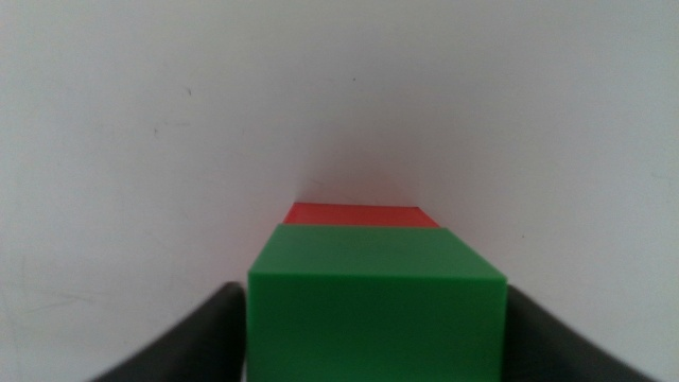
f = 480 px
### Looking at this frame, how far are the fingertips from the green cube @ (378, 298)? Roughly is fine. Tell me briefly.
The green cube @ (378, 298) is located 0.04m from the end effector's fingertips.

